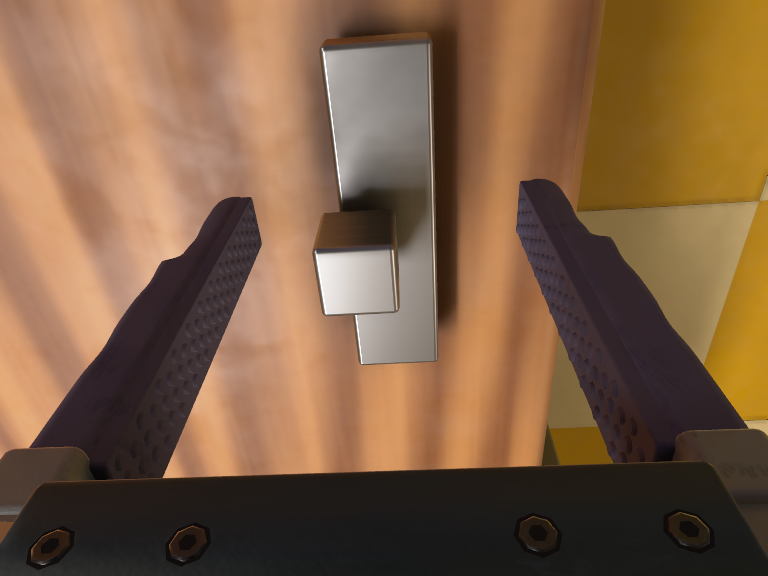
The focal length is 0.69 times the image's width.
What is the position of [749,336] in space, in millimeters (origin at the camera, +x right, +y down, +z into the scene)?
(945, 125, 1384)

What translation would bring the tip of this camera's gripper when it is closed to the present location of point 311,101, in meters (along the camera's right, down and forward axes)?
(-0.027, -0.044, 0.027)

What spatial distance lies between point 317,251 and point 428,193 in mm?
49

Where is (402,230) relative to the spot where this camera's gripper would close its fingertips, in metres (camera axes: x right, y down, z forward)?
(0.006, 0.002, 0.031)

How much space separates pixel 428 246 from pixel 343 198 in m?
0.04

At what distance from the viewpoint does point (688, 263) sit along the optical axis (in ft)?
4.14

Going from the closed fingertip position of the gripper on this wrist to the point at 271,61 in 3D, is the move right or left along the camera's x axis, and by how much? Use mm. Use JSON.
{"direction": "left", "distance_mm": 40}

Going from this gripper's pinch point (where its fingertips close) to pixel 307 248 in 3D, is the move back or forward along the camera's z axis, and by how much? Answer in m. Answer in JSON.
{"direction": "forward", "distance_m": 0.060}

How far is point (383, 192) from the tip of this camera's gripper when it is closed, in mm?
25

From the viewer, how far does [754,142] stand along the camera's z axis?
3.631 ft

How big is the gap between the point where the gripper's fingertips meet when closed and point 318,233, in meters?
0.02

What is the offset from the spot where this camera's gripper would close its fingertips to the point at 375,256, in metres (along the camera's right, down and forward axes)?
(-0.003, 0.014, -0.002)

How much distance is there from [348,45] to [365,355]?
12.3 cm

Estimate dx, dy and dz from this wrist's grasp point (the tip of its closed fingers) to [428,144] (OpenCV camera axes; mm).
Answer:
(14, -25, 13)

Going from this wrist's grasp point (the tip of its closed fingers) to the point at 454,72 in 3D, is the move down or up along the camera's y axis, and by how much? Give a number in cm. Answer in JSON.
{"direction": "up", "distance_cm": 5.2}

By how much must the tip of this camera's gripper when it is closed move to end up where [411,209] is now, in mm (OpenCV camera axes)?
(9, -5, 26)

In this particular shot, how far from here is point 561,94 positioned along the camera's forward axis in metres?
0.19

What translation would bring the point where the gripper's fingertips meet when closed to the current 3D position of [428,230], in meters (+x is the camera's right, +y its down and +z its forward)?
(0.016, 0.002, 0.030)

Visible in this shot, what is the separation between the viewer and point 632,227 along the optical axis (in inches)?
47.68

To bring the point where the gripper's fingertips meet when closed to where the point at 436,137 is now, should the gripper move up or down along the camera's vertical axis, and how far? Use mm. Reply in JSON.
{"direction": "up", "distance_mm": 33}
